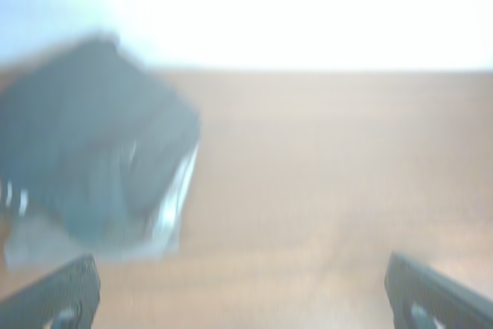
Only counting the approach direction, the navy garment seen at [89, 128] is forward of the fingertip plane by 12.0 inches.
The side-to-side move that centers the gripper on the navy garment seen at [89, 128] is 8.2 inches left.
